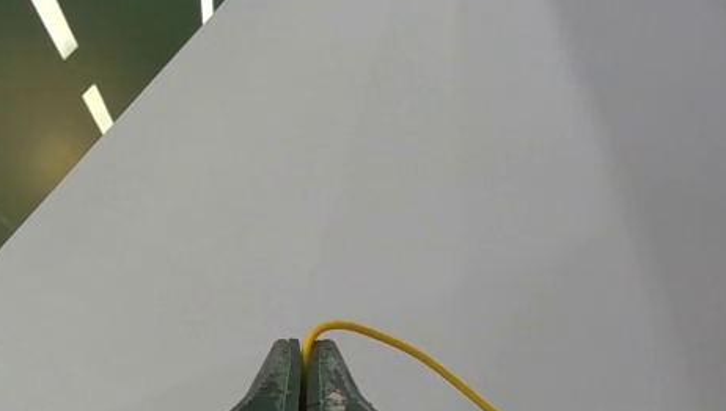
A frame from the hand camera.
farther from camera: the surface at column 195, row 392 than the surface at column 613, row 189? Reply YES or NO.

NO.

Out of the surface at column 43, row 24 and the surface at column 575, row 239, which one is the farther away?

The surface at column 43, row 24.

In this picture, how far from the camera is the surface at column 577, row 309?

81.1 cm.

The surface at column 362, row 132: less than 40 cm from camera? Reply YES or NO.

NO.

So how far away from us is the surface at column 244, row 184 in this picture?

76.7 cm.

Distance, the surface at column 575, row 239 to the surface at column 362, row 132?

28.6 cm.

